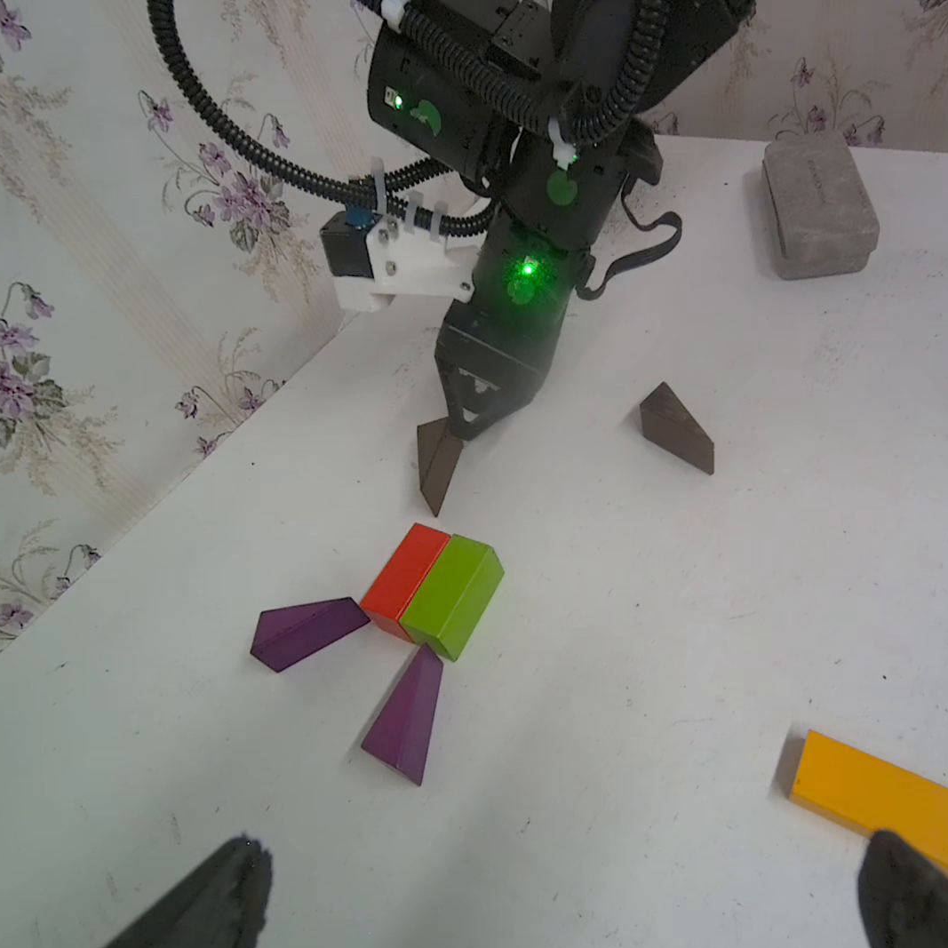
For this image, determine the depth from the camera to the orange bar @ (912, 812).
The depth is 251 mm.

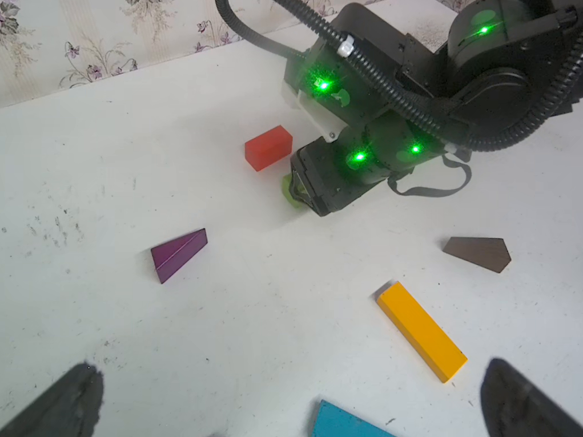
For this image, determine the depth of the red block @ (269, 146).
The depth is 501 mm.

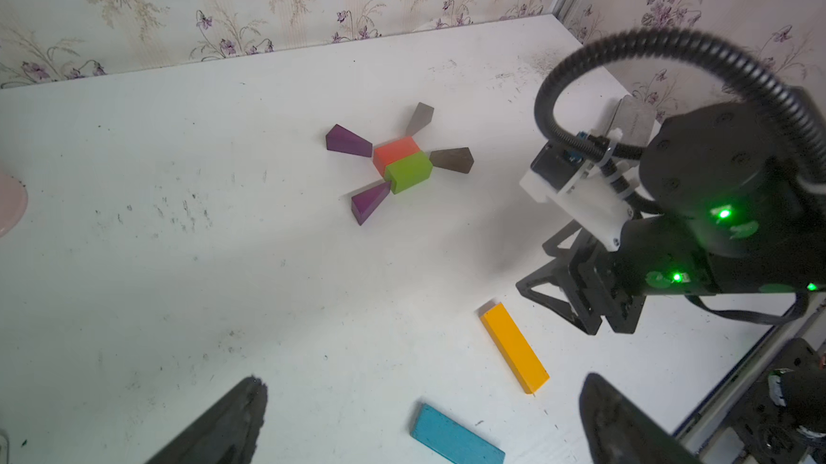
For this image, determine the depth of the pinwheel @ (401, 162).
The depth is 433 mm.

